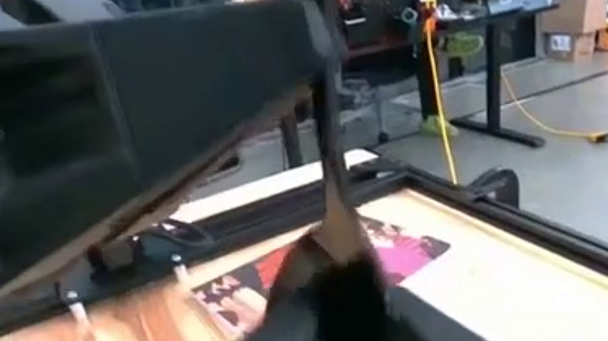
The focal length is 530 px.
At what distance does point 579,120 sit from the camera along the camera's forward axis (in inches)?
134.05

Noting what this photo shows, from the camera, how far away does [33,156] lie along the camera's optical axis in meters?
0.09

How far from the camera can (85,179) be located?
86mm

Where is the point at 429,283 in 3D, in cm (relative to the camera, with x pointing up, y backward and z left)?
(-10.5, -48.1, -11.7)

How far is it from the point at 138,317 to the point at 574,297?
0.40m

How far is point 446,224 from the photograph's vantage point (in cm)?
58.3

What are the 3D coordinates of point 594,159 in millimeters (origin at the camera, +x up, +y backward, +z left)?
(53, -2851, -1565)

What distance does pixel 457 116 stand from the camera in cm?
394.3

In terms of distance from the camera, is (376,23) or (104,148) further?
(376,23)

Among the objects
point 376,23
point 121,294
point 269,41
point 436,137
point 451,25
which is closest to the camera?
point 269,41

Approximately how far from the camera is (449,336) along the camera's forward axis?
0.08m

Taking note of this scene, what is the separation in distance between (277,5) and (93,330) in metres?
0.49

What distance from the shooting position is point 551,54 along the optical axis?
16.384ft

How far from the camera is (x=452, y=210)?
0.61 meters

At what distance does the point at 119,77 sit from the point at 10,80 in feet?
0.07

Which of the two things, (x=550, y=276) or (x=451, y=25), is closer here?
(x=550, y=276)

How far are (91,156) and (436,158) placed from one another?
3161 millimetres

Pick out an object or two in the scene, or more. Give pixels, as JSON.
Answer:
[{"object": "thin handle", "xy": [325, 151]}]
